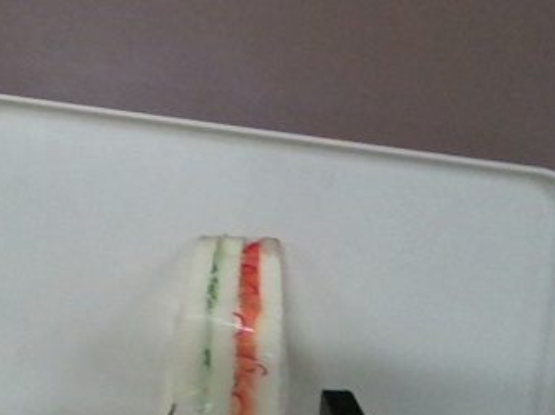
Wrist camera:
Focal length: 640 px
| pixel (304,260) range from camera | 15 inches. |
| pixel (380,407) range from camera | 15 inches. |
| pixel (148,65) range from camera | 15 inches. |
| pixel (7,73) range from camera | 14 inches. |
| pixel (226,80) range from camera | 15 inches. |
